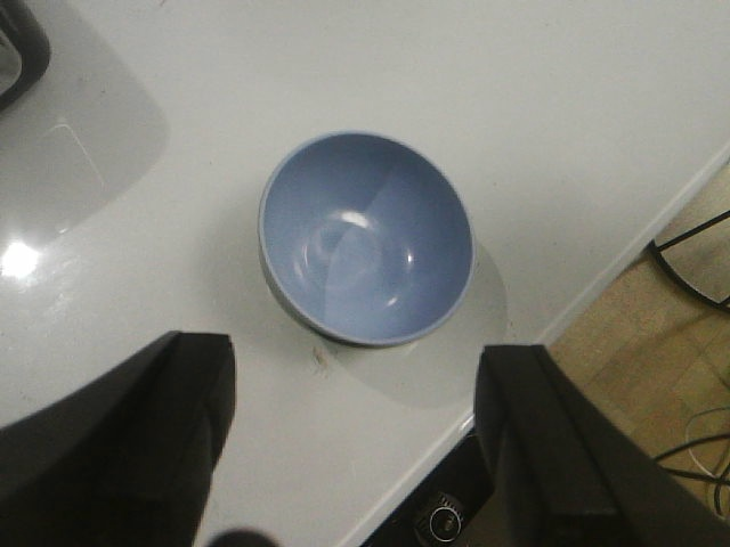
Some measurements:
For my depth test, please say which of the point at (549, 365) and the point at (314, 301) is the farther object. The point at (314, 301).
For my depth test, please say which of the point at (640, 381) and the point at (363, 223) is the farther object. The point at (640, 381).
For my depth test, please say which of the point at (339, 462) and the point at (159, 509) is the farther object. The point at (339, 462).
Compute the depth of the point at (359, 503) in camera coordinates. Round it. 0.35 m.
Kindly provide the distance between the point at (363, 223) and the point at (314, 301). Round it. 0.07 m.
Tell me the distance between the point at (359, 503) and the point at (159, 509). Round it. 0.30 m.
